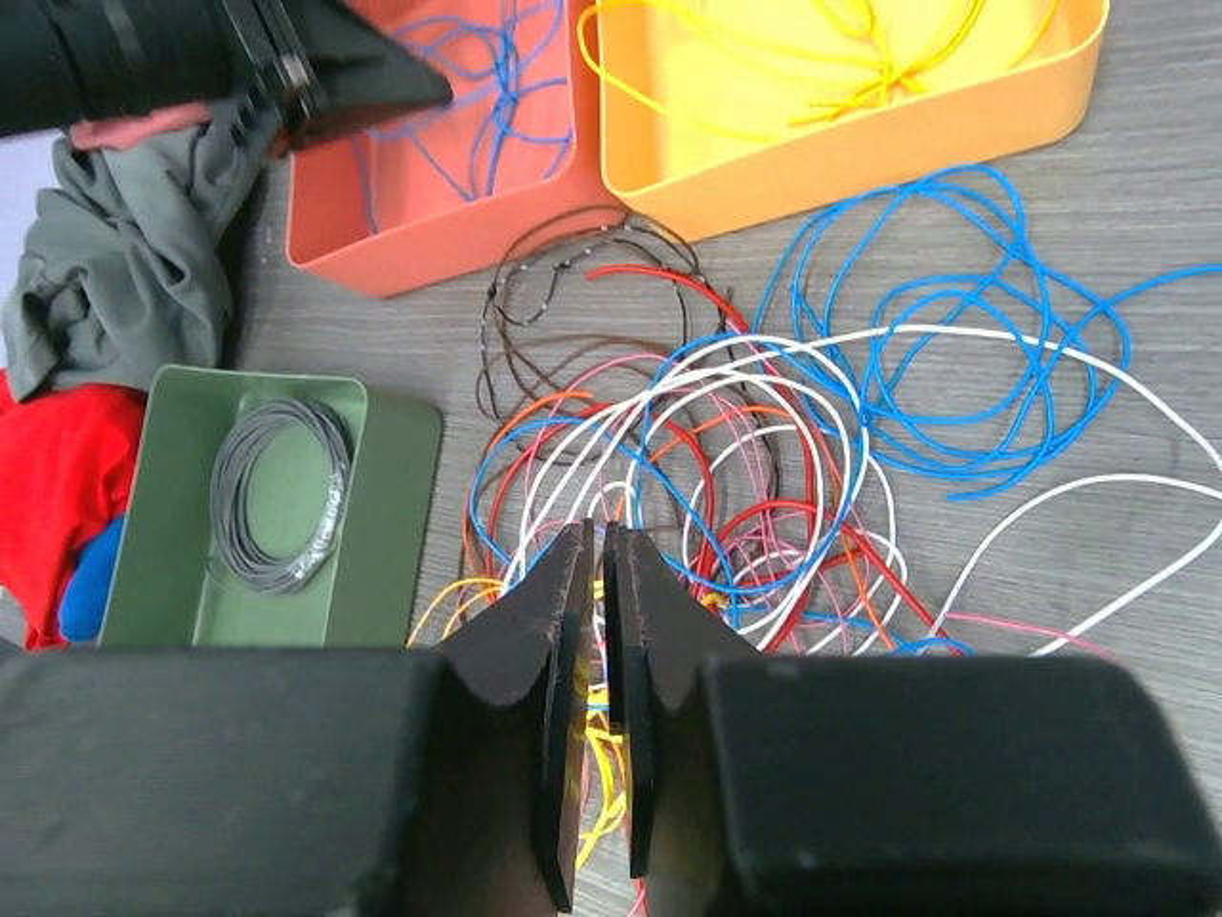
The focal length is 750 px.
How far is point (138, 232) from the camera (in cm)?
47.3
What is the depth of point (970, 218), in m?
0.297
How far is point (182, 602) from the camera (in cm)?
47.0
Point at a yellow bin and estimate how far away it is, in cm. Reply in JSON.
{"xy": [749, 170], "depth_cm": 29.3}
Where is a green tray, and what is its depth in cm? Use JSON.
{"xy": [176, 597], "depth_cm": 46.6}
